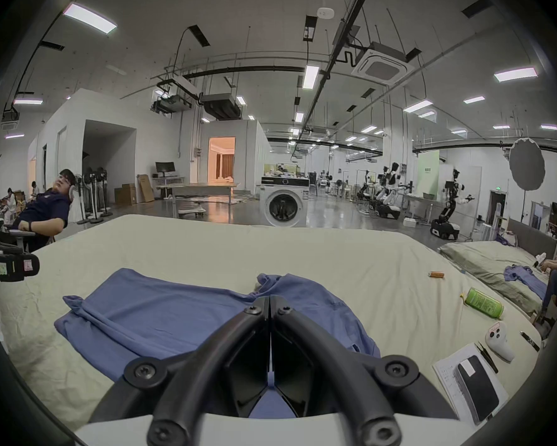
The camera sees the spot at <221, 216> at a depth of 3720 mm.
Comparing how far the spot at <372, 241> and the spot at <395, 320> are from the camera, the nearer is the spot at <395, 320>.
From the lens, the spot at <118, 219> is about 905 mm away.
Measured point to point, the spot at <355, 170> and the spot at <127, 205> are 9213 mm apart.
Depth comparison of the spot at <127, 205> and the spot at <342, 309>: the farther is the spot at <127, 205>.
